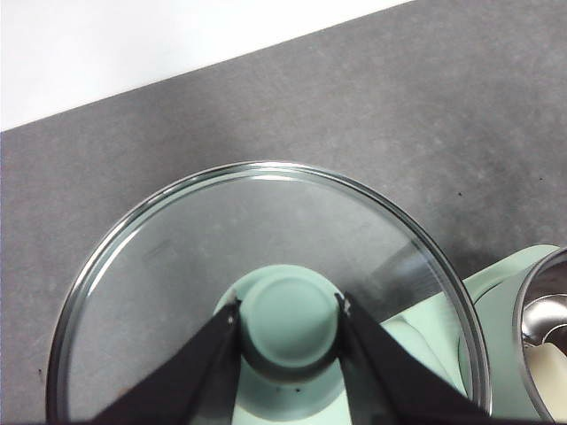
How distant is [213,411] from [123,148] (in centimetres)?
42.1

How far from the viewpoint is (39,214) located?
41.7 cm

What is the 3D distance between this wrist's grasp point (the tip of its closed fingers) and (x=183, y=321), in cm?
27.5

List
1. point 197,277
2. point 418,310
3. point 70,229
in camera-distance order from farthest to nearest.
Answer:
point 70,229 > point 197,277 > point 418,310

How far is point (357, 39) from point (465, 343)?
1.594ft

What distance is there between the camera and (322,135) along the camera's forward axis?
47.9cm

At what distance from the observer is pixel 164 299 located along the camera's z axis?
35.8cm

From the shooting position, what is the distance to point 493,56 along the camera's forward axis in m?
0.55

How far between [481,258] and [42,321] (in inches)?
17.27

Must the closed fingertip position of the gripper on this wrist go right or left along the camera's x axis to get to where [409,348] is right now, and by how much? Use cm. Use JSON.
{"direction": "right", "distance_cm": 8.7}

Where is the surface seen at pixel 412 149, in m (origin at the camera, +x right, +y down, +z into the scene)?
(0.145, -0.076, 0.478)

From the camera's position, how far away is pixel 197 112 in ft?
1.58

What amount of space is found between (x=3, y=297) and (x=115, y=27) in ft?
0.94

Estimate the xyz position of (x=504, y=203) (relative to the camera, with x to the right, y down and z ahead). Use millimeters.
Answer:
(242, -11, 456)

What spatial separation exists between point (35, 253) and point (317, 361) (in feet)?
1.29

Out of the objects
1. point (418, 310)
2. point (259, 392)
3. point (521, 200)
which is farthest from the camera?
point (521, 200)

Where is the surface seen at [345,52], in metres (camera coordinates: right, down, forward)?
(0.074, -0.214, 0.538)

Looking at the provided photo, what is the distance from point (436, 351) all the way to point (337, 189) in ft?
0.71

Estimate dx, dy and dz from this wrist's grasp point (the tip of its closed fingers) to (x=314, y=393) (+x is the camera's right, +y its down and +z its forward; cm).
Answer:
(0.6, 2.1, -1.0)

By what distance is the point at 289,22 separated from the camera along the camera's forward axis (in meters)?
0.52

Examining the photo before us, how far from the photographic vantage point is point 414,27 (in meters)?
0.56

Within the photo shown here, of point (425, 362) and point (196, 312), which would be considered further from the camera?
point (196, 312)

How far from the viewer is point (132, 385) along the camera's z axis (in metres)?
0.35

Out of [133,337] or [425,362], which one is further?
[133,337]

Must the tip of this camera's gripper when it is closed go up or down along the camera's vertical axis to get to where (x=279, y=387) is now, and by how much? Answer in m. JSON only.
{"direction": "down", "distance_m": 0.018}

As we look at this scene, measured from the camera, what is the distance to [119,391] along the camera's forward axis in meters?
0.35

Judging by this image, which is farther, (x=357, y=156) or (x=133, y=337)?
(x=357, y=156)
